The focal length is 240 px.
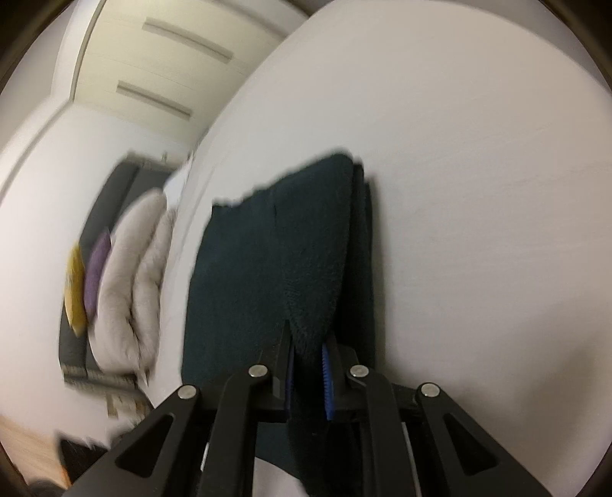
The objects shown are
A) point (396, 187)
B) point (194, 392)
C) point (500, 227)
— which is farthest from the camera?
point (396, 187)

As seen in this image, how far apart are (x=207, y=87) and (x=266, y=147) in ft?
7.04

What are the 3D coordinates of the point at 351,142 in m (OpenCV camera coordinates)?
(0.039, -0.106, 0.182)

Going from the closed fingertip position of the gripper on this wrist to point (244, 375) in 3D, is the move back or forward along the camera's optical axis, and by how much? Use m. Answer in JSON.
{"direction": "back", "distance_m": 0.058}

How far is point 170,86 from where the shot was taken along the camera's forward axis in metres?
1.47

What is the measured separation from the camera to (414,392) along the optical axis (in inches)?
2.57

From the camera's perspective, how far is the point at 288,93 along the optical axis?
355mm

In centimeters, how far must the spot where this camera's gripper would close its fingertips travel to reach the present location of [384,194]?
9.7

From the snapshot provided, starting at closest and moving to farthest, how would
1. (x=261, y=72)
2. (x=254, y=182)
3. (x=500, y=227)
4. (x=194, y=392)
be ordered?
1. (x=194, y=392)
2. (x=500, y=227)
3. (x=254, y=182)
4. (x=261, y=72)

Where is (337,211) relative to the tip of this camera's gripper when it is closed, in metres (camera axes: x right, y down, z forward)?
(0.018, -0.068, 0.008)

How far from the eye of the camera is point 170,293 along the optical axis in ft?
2.24

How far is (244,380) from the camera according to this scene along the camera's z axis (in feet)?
0.23

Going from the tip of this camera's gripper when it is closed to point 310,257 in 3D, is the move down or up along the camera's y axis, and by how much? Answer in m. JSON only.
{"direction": "up", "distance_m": 0.040}

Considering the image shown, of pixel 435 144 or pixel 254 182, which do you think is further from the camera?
pixel 254 182

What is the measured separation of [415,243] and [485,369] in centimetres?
7.6

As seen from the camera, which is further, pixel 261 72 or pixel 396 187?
pixel 261 72

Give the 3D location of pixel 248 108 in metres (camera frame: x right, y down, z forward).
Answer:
(-0.177, -0.471, 0.580)

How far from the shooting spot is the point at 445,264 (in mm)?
102

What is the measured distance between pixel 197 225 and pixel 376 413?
2.012ft

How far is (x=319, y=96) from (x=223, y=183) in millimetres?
300

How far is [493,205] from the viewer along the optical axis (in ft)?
0.28

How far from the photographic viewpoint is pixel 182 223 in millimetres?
828

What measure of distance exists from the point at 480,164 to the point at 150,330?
102.2 cm

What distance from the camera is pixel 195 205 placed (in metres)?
0.69

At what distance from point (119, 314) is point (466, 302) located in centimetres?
100.4

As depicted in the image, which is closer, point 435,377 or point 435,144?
point 435,377

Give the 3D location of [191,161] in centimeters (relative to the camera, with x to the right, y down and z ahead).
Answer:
(-83.0, -74.3, 143.7)
